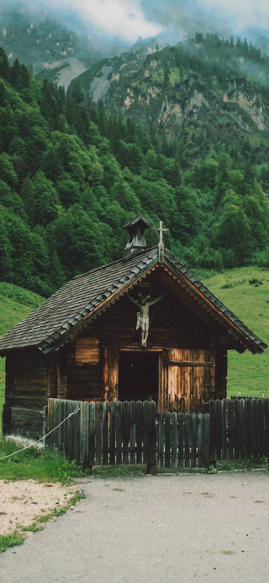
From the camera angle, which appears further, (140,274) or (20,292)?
(20,292)

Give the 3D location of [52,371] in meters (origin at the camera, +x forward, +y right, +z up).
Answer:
(13.64, -2.00, -1.96)

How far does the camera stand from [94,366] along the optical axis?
13828mm

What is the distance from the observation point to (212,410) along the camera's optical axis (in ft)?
39.2

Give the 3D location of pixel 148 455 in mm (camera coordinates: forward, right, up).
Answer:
(11219, 292, -3303)

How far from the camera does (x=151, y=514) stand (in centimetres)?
797

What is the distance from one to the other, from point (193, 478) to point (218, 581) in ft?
18.5

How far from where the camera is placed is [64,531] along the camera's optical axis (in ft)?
22.8

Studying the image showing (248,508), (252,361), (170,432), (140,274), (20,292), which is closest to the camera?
(248,508)

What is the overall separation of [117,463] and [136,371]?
33.0 feet

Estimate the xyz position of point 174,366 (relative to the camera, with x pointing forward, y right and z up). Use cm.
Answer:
(1454, 105, -195)

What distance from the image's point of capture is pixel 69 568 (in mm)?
5691

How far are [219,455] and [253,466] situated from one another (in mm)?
1067

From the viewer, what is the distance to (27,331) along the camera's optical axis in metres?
15.9

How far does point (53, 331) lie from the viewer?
41.4 ft

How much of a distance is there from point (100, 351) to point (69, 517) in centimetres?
641

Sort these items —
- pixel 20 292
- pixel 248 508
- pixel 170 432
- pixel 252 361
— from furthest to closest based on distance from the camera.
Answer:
1. pixel 20 292
2. pixel 252 361
3. pixel 170 432
4. pixel 248 508

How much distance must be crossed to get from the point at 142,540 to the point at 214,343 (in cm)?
882

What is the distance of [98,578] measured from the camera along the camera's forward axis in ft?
17.8

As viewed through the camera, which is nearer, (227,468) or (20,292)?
(227,468)

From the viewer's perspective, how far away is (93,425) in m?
11.0

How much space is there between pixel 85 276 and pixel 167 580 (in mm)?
14301

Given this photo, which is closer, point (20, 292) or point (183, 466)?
point (183, 466)
